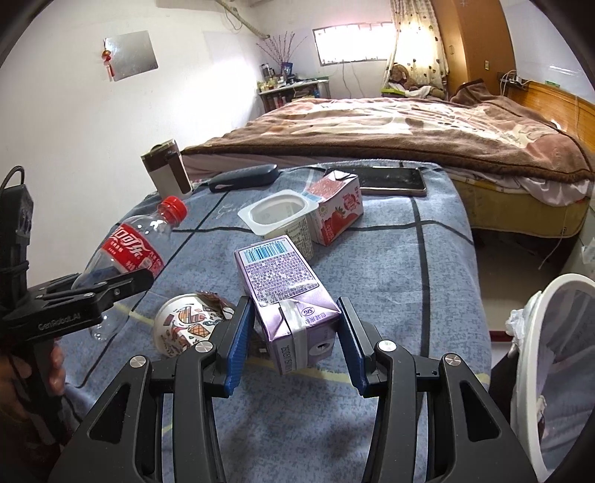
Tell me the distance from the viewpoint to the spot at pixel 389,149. It's roughly 56.8 cm from the lens.
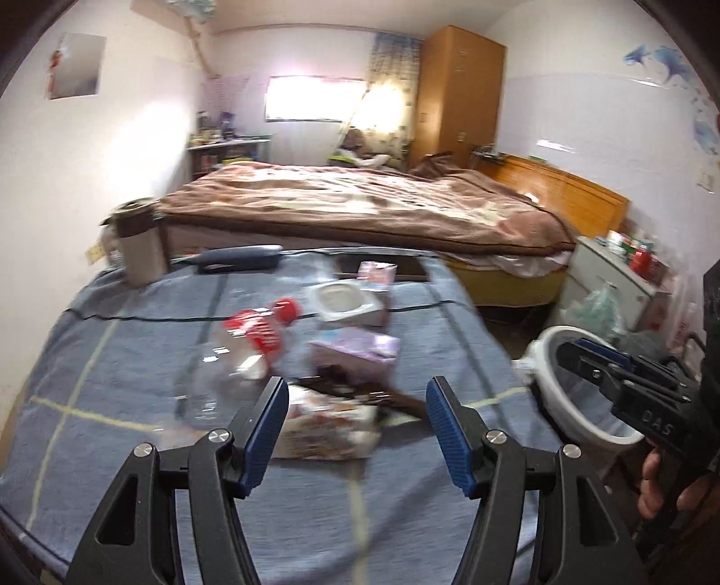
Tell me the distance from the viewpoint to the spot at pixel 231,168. It's roughly 147.6 cm from the lens.
